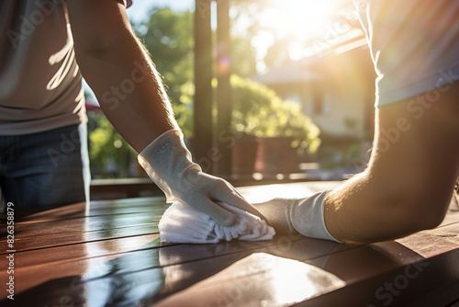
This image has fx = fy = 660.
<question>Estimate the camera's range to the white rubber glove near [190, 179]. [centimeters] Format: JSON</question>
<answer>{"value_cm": 109.0}</answer>
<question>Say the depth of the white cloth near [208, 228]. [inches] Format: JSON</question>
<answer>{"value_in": 43.1}</answer>
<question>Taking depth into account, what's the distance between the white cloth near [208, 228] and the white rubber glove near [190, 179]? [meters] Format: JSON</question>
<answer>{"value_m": 0.086}</answer>
